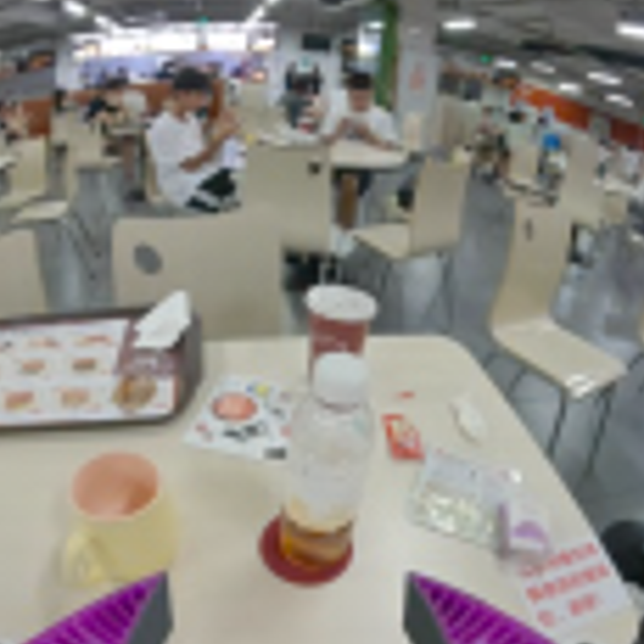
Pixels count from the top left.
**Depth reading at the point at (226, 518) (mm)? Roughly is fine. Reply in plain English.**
In this image, the depth of the point at (226, 518) is roughly 459 mm.

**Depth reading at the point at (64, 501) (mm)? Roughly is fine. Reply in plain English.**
In this image, the depth of the point at (64, 501) is roughly 447 mm.

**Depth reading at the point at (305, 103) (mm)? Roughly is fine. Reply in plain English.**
In this image, the depth of the point at (305, 103) is roughly 4601 mm.

